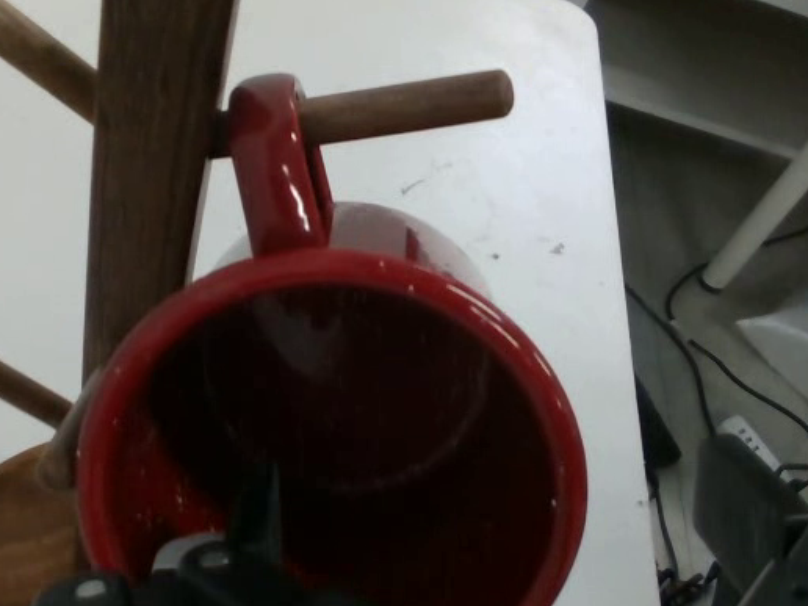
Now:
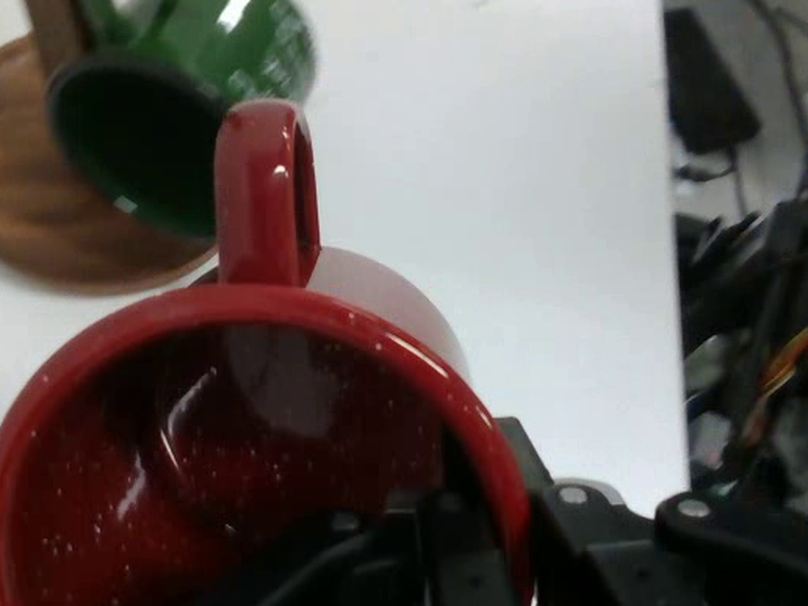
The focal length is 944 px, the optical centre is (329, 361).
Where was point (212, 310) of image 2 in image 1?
moved
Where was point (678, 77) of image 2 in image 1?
hidden
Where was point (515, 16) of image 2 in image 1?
hidden
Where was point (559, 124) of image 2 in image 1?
hidden
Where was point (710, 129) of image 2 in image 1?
hidden
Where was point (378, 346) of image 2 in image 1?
moved
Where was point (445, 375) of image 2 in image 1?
moved
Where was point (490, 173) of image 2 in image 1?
hidden
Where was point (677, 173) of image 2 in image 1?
hidden
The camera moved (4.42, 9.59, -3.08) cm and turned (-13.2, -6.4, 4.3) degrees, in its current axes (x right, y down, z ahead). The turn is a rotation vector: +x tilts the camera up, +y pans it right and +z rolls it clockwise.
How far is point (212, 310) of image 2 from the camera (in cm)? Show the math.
Match in image 1: it moved, so can't triangulate
Depth by eye ~ 14.7 cm
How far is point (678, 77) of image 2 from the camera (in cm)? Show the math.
Match in image 1: hidden, so can't triangulate
Depth by eye ~ 117.2 cm
